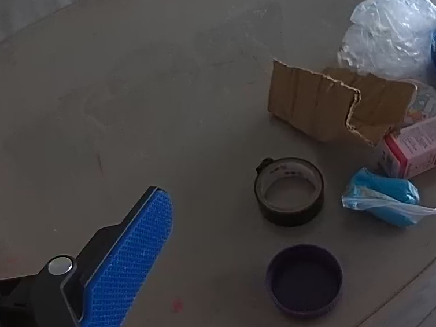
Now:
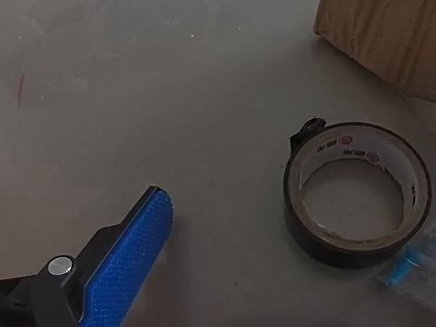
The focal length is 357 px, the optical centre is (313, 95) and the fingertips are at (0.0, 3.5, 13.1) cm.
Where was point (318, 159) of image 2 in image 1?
[272, 177]
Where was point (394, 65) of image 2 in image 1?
[309, 125]
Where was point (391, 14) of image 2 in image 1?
[303, 98]
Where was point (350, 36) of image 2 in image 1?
[286, 112]
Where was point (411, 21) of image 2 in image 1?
[312, 101]
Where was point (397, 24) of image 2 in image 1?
[307, 104]
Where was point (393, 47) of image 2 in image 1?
[307, 116]
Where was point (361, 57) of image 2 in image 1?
[293, 123]
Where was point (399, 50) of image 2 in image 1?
[310, 117]
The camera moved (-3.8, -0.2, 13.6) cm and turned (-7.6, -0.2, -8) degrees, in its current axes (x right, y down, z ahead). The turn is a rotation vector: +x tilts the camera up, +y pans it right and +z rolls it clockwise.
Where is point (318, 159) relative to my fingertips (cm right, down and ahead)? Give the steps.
Same point in image 1: (272, 177)
Lens distortion: too large to triangulate
Estimated depth ≈ 12.7 cm
Right of the camera = (x - centre x) × depth / focal length = (318 - 313) × 12.7 / 357 = 0.2 cm
Down from the camera = (y - centre y) × depth / focal length = (159 - 95) × 12.7 / 357 = 2.3 cm
Offset = (right, down, depth) - fingertips = (0.2, 2.3, 12.7) - (0.0, 3.5, 13.1) = (0.2, -1.2, -0.4) cm
Would the fingertips close on that exact spot? maybe
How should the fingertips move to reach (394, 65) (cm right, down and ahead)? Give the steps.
Same point in image 1: (309, 125)
Lens distortion: small
Without the rotation = (309, 125) rotated by (7.6, 0.2, 8) degrees = (309, 77)
Disparity in x = 309 - 394 = -85 px
Pixels from centre = 309 - 313 = -4 px
Depth = (focal length × move right - pixels from centre × move ahead) / disparity = (357 × (-3.8) - (-4) × 13.6) / (-85) = (-1356.6 - (-54.4)) / (-85) = -1302.2 / (-85) = 15.3 cm
Right of the camera = (x - centre x) × depth / focal length = (394 - 313) × 15.3 / 357 = 3.5 cm
Down from the camera = (y - centre y) × depth / focal length = (65 - 95) × 15.3 / 357 = -1.3 cm
Offset = (right, down, depth) - fingertips = (3.5, -1.3, 15.3) - (0.0, 3.5, 13.1) = (3.5, -4.8, 2.2) cm
Would the fingertips close on that exact spot? no
